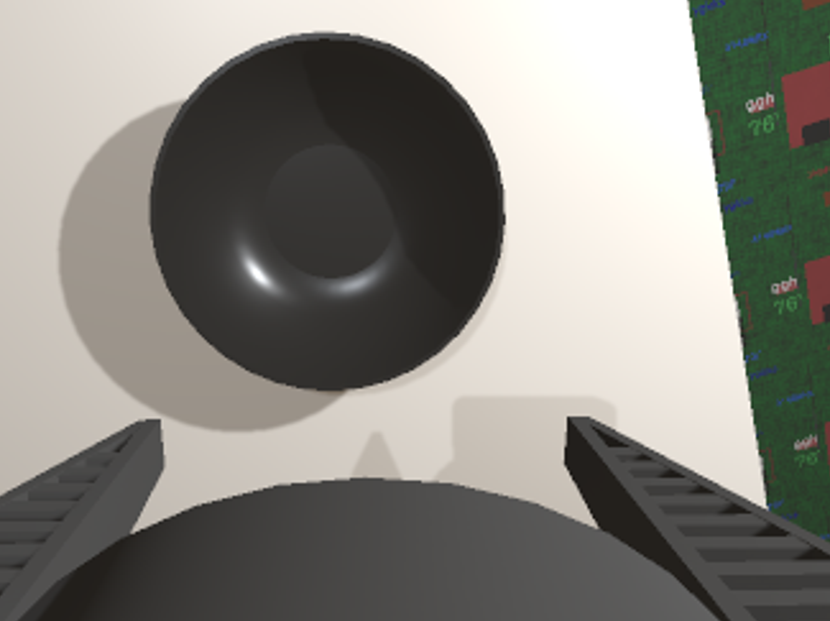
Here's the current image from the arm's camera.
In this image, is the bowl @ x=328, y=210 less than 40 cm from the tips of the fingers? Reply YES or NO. YES
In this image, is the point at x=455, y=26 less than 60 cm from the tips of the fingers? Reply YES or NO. YES
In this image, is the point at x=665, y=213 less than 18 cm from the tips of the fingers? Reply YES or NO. NO
